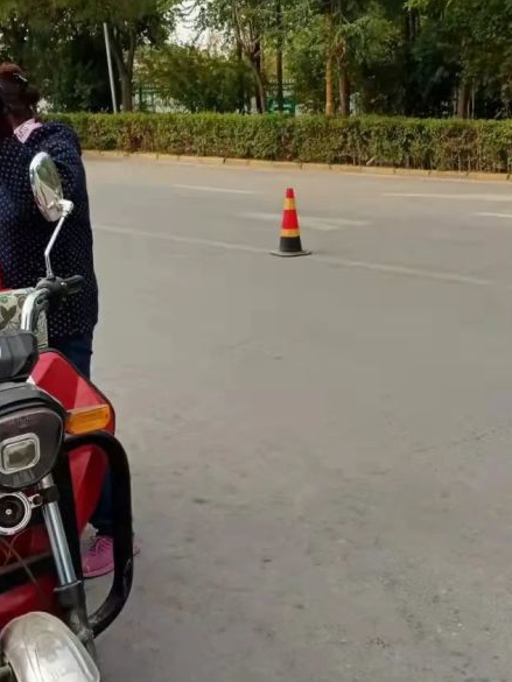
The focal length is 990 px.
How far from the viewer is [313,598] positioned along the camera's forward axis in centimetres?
329

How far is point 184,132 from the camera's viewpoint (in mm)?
22225

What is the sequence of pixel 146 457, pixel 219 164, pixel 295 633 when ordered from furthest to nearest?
pixel 219 164
pixel 146 457
pixel 295 633

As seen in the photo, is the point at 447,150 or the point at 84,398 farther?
the point at 447,150

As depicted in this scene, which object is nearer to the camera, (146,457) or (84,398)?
(84,398)

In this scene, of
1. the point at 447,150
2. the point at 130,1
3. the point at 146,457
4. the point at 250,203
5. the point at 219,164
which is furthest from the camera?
the point at 130,1

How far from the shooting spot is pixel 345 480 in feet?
13.6

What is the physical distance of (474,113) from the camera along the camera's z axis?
21.4 metres

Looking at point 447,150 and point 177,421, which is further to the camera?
point 447,150

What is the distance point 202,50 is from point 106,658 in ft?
91.1

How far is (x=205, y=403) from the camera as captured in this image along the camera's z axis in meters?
5.18

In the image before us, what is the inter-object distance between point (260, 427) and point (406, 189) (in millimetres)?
10587

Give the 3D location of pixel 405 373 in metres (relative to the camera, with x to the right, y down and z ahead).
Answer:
(0.83, 0.18, 5.47)

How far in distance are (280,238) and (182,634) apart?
21.0 feet

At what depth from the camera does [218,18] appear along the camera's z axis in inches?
809

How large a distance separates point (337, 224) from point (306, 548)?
7678 millimetres

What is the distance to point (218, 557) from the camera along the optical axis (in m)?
3.61

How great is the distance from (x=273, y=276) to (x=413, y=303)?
58.8 inches

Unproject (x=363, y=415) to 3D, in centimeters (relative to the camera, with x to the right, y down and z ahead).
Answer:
(53, 37, 489)

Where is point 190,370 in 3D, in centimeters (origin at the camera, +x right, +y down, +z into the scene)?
(-37, 16, 573)

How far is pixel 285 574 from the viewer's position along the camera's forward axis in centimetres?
345

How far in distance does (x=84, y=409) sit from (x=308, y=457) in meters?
2.17

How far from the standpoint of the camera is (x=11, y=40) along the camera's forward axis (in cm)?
3194
